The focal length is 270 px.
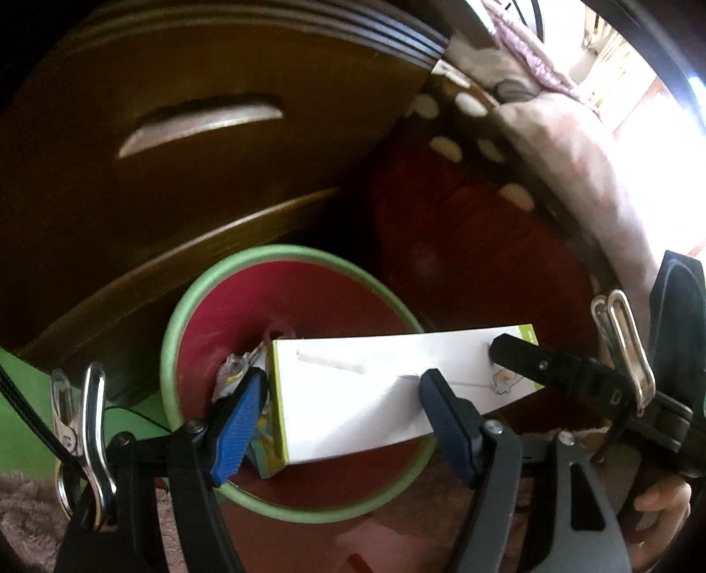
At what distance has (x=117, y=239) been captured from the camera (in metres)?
0.117

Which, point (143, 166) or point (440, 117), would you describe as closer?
point (143, 166)

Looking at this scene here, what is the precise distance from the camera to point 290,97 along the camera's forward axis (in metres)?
0.124

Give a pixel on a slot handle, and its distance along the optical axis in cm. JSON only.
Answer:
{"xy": [199, 124], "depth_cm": 10.1}

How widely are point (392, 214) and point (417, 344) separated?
0.678ft

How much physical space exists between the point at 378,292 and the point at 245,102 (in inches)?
8.51

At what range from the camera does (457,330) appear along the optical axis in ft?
1.027

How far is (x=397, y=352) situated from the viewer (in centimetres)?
12.2

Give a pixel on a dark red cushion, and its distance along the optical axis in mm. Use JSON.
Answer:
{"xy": [463, 221], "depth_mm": 244}

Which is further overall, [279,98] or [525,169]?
[525,169]

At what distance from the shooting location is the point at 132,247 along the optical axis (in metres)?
0.132

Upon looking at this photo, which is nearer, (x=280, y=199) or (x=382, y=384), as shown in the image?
(x=382, y=384)

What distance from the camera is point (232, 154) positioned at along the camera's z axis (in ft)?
0.449

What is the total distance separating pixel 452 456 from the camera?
73mm

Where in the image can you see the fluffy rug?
(27, 507)

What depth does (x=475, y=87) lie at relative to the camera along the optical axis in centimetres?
19.6

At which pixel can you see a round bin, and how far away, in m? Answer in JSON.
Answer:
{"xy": [177, 335], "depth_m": 0.171}

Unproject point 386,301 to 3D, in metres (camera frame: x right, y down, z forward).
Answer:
(0.045, 0.001, 0.280)

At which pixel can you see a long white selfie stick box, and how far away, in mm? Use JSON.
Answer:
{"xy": [353, 397], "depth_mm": 107}

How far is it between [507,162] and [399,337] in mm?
191

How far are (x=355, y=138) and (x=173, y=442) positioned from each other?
9.53 inches

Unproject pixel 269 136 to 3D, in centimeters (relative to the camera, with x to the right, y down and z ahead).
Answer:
(-4.7, -10.4, 14.4)
